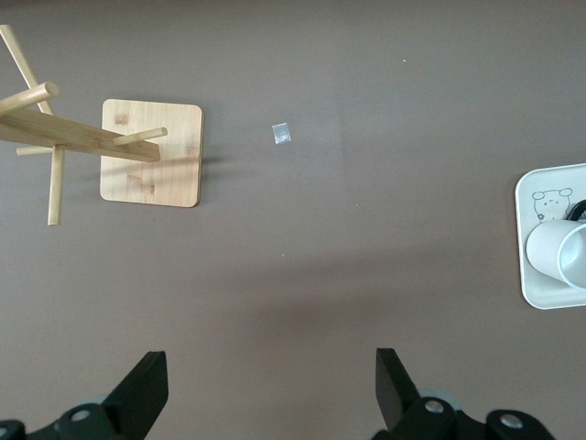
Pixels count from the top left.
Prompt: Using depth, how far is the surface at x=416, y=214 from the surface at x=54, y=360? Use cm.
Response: Around 66.0 cm.

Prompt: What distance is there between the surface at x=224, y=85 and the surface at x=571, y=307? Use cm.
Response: Around 64.8 cm, point to point.

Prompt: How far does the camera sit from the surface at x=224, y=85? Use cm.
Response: Close to 55.0 cm.

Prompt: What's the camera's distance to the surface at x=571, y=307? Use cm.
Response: It's 55.6 cm away.

